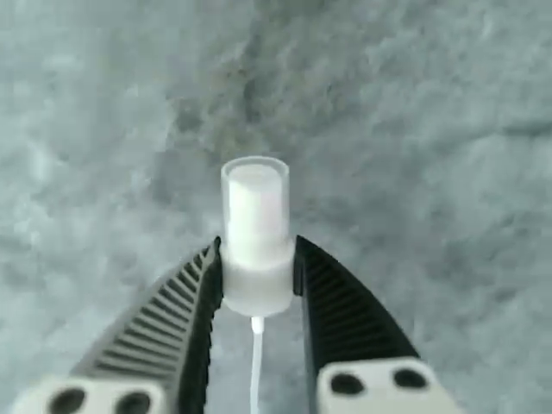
From the camera's point of view, is the thin tube at (x=255, y=361) more than 0.3 meters away? (yes/no)
Answer:
No
From the camera's point of view, is the spot at (x=190, y=265) more than 0.09 meters away? (yes/no)
Answer:
Yes
From the camera's point of view, is the spot at (x=92, y=151) more than 0.08 meters away? (yes/no)
Answer:
Yes
From the camera's point of view, is the spot at (x=484, y=146) more than 0.06 meters away? (yes/no)
Answer:
Yes
From the camera's point of view, is the spot at (x=17, y=379) more than 0.09 meters away? (yes/no)
Answer:
Yes
From the camera's point of view, is the spot at (x=221, y=53) more than 0.06 meters away? (yes/no)
Answer:
Yes
The spot at (x=375, y=88) — depth? Answer in metres.
Answer:
The spot at (x=375, y=88) sits about 0.133 meters away.
